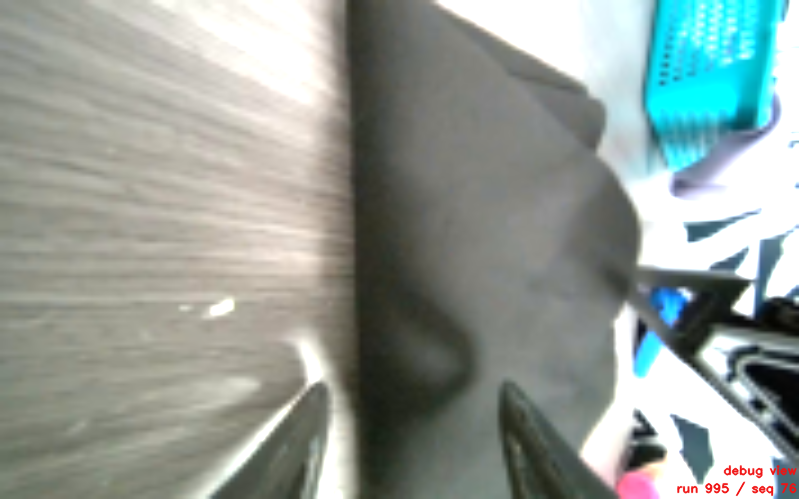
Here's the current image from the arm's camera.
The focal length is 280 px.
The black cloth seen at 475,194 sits 72 mm from the gripper's fingertips.
